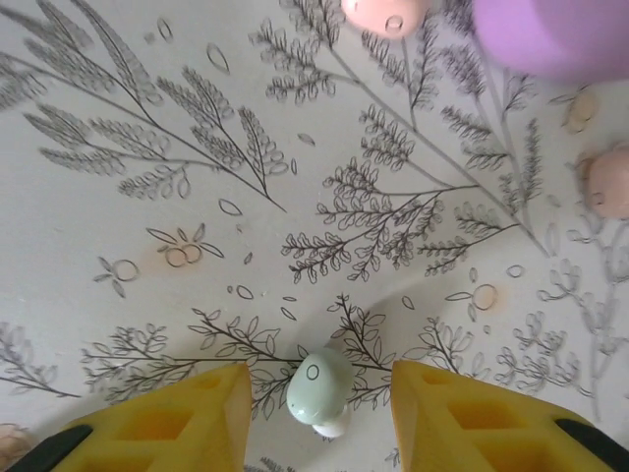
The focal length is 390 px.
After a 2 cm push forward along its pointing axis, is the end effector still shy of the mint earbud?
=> No
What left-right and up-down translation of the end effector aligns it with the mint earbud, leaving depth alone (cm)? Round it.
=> Move 0 cm left and 1 cm down to align with the mint earbud.
